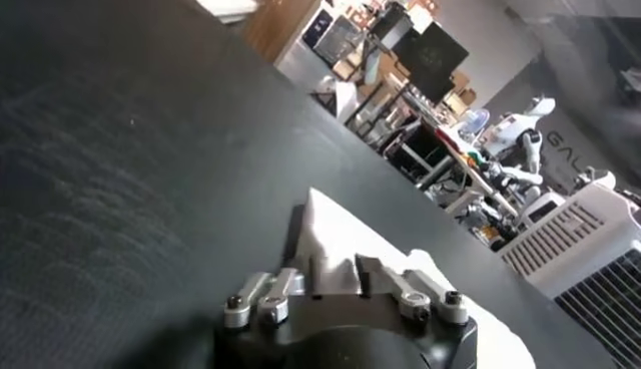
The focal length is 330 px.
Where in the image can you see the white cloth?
(336, 223)

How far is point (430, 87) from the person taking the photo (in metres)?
2.143

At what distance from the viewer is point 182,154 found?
249 millimetres

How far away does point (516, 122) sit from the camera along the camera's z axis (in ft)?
8.884

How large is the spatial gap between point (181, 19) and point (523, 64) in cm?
729.8

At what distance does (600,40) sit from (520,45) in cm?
125.4

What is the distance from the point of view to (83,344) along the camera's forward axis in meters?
0.131

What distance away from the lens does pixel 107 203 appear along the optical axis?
17.9cm

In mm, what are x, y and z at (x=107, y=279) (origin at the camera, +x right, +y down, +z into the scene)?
(-100, 44, 153)

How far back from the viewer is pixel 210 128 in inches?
11.75

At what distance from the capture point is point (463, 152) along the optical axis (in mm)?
1843

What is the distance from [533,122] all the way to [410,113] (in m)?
1.205

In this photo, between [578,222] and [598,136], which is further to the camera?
[598,136]

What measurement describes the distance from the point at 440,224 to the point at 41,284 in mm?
553

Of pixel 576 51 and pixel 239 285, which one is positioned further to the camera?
pixel 576 51

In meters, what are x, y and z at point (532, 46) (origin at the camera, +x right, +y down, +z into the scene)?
(3.931, -2.577, 6.059)

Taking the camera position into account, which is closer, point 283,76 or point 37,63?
point 37,63

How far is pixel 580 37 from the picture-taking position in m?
5.832
